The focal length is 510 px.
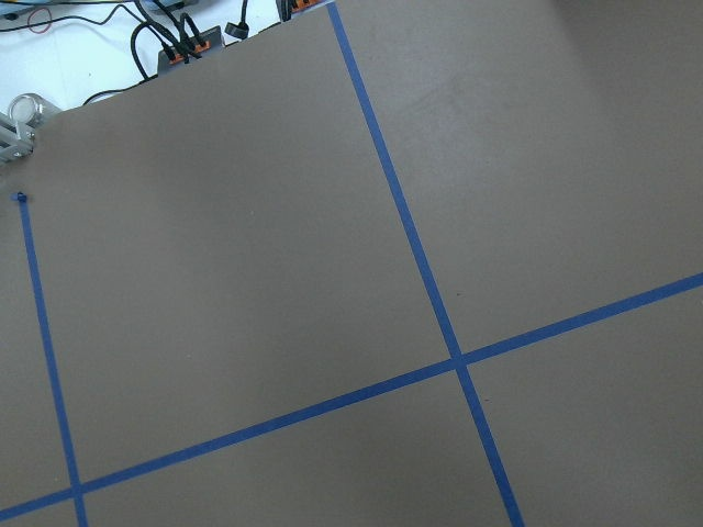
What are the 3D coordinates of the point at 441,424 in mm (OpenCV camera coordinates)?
(78, 144, 449)

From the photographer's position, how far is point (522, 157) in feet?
1.577

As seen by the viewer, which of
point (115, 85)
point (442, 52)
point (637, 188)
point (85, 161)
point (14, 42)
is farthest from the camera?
point (14, 42)

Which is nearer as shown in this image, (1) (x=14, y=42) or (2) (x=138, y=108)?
(2) (x=138, y=108)

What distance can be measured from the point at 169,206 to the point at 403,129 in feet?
0.847

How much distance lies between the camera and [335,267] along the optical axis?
494 mm

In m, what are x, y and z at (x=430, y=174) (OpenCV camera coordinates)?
(0.075, -0.086, 0.494)

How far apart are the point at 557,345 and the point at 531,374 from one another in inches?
1.37

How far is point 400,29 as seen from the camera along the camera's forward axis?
0.529 m

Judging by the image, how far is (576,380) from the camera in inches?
17.16

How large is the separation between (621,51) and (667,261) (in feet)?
0.677

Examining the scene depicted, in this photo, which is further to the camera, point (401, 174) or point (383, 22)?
point (383, 22)

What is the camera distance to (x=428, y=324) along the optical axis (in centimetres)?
46.7

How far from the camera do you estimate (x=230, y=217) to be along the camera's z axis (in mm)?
524

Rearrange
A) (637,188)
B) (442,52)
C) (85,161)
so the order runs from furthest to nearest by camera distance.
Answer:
(85,161)
(442,52)
(637,188)

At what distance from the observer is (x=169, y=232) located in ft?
1.751

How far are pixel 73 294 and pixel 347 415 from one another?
0.321 m

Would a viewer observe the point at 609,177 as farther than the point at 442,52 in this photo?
No

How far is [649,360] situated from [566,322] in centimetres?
7.2

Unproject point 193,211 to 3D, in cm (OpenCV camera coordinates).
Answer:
(-16.7, -5.3, 53.3)

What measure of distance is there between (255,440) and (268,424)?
2.0 cm

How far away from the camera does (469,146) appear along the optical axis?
49.2 cm

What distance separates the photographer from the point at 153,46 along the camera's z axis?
697mm
